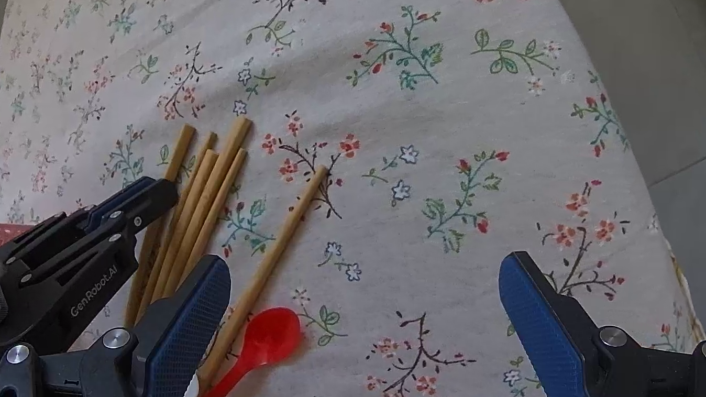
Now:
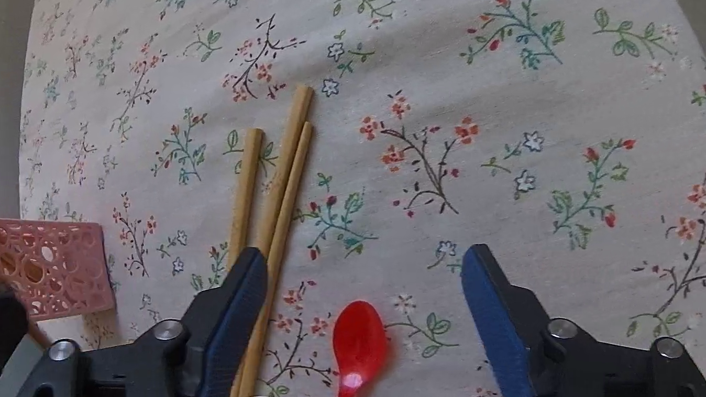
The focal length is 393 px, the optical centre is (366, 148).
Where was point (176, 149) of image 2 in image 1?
[120, 161]
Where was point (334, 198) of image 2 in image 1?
[242, 204]
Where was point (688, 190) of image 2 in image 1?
[566, 199]
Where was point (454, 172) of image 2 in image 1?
[339, 182]
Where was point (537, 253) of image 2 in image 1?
[413, 255]
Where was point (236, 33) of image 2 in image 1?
[170, 58]
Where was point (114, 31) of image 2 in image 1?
[72, 52]
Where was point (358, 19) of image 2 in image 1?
[265, 47]
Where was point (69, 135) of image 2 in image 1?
[33, 147]
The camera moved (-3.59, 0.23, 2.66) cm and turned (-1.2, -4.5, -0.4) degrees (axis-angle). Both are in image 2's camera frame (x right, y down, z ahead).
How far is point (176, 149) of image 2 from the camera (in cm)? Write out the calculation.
Match in image 1: (120, 161)
Lens distortion: too large to triangulate
Depth by eye ≈ 21.8 cm
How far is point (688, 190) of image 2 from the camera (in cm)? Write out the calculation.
Match in image 1: (566, 199)
Lens distortion: too large to triangulate
Depth by eye ≈ 12.4 cm
